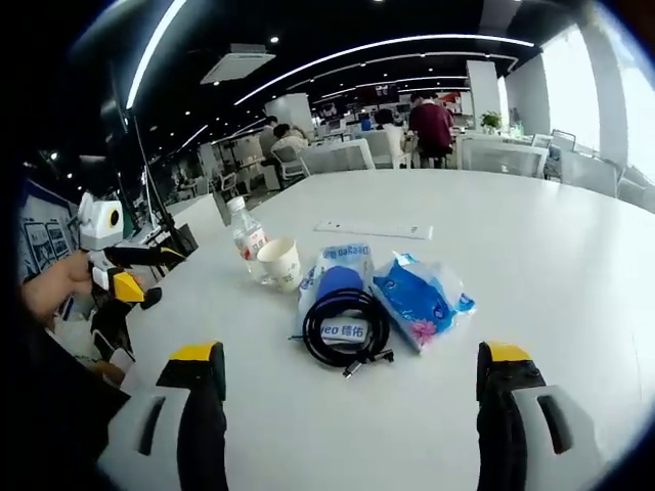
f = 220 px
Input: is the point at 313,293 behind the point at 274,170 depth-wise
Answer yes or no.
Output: no
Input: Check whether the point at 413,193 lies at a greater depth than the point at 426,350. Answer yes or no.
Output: yes
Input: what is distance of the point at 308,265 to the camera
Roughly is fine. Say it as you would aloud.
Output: four hundred seventy millimetres
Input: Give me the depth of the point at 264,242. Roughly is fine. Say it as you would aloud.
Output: four hundred seven millimetres
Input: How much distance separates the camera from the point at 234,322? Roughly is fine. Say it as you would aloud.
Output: three hundred fifty-nine millimetres
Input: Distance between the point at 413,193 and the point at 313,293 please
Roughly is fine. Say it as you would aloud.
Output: five hundred twenty-two millimetres
